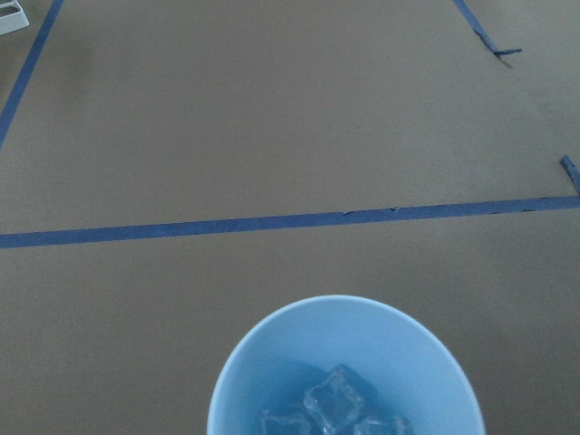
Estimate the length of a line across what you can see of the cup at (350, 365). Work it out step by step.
Real size ~ 7.6 cm
Edge pixels: (225, 365), (459, 365)
Size in the image = 459 - 225 = 234 px
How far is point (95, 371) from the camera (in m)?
0.206
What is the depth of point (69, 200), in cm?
26.7
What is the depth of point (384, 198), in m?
0.276
